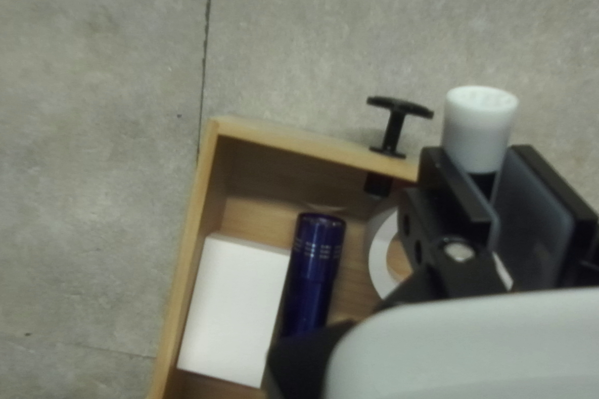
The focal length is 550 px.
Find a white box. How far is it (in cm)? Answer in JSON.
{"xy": [235, 302], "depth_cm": 26.4}
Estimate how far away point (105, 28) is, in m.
0.30
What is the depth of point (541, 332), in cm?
7.7
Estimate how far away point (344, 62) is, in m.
0.29
